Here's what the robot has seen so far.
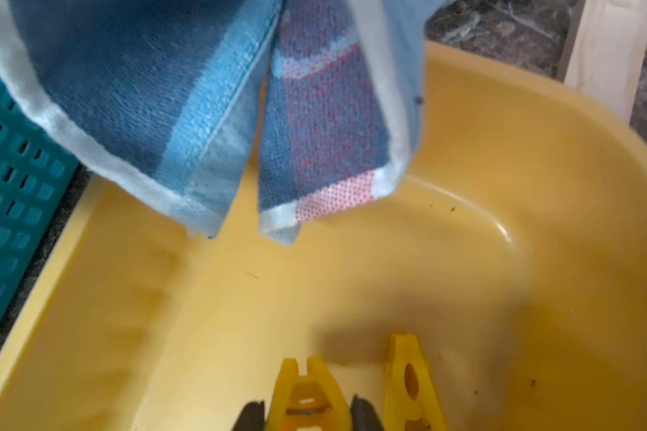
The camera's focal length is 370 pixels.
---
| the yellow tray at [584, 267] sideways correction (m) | right 0.091 |
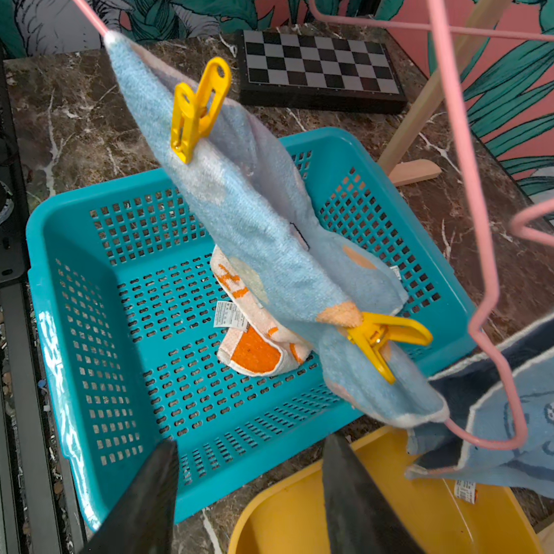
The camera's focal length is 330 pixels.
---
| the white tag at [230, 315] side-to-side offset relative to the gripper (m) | left 0.020 |
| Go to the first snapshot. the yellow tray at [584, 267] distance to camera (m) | 0.122 |
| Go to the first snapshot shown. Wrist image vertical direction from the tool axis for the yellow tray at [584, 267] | up |
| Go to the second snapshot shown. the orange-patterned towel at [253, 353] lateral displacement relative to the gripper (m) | right 0.005 |
